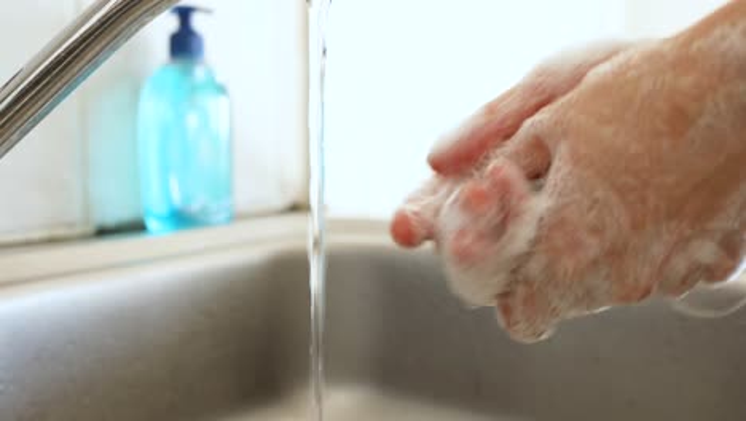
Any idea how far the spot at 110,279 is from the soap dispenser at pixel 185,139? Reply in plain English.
Close to 193 millimeters.
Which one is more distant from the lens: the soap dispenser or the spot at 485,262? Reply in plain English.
Probably the soap dispenser.
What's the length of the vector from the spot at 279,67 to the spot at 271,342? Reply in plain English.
About 302 millimeters apart.
